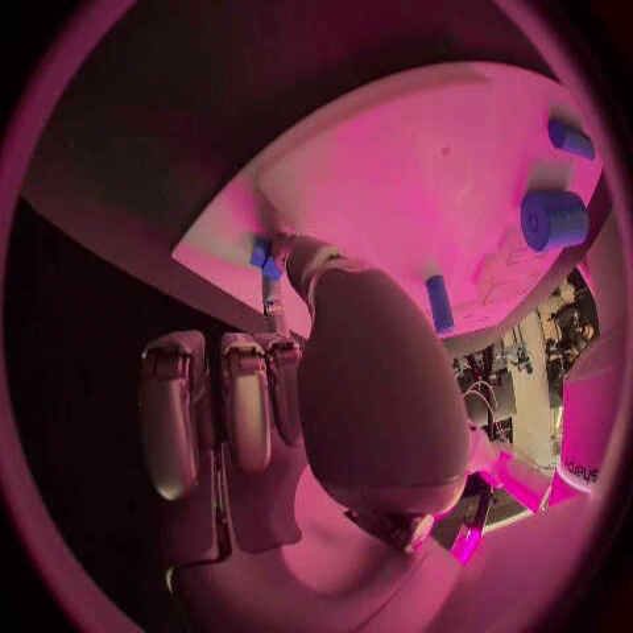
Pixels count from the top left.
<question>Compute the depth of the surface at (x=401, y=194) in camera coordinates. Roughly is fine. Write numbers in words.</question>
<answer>Three inches</answer>
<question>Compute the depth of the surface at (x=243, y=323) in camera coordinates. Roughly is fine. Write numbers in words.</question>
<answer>Ten inches</answer>
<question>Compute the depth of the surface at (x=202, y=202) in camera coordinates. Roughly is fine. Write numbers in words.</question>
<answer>Four inches</answer>
